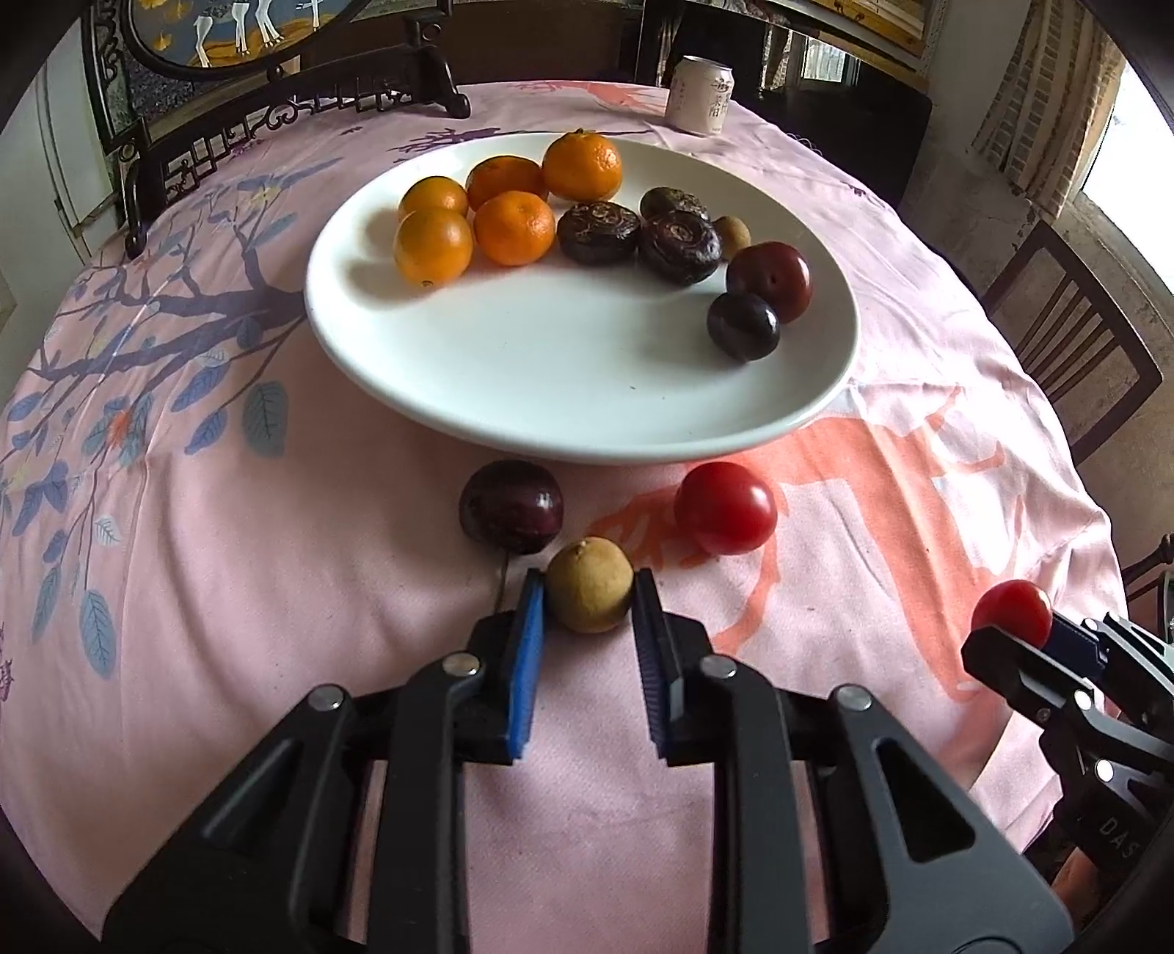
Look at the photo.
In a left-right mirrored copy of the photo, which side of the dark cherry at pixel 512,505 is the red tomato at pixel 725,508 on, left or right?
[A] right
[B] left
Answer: B
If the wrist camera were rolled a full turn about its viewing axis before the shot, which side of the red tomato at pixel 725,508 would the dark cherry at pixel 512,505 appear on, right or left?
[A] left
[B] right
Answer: A
